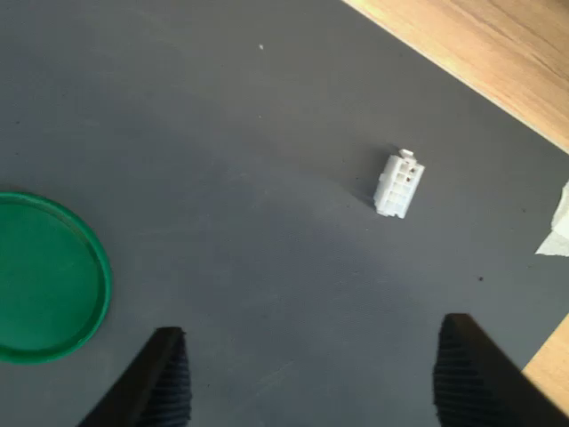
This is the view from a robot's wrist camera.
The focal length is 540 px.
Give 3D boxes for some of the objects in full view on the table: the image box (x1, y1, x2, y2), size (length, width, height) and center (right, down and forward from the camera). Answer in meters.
- white plastic connector: [373, 149, 424, 218]; [0.029, 0.014, 0.023]; [0.050, -0.015, 0.246] m

